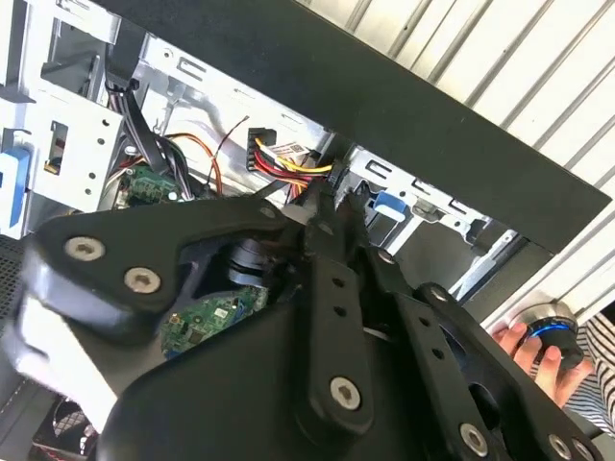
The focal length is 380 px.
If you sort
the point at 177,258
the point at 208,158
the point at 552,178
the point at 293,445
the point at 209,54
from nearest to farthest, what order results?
the point at 293,445 → the point at 177,258 → the point at 209,54 → the point at 552,178 → the point at 208,158

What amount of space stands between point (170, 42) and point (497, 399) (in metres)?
0.160

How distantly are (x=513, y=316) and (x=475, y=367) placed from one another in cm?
41.2

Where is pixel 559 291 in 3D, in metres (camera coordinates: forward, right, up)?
(0.430, 0.290, -0.072)

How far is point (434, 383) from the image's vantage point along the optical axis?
0.073m

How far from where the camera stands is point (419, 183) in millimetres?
179

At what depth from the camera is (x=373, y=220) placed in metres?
0.210

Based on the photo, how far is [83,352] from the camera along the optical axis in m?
0.062

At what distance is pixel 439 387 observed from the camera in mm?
73

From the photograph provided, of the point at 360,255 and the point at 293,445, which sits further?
the point at 360,255

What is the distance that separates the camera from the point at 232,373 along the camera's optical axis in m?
0.065

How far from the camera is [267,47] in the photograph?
14.6 cm

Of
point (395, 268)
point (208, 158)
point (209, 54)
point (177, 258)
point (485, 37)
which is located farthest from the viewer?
point (208, 158)

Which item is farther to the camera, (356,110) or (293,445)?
(356,110)

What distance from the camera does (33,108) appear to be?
0.561 feet

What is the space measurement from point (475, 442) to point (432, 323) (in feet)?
0.107

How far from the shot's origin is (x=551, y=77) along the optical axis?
1.031ft

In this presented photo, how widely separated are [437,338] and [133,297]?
6.6cm

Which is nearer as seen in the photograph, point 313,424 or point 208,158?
point 313,424

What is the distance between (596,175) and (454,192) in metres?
0.275

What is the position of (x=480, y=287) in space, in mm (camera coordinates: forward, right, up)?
(205, 95, -32)

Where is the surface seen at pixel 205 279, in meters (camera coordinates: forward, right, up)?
(0.101, -0.027, -0.013)
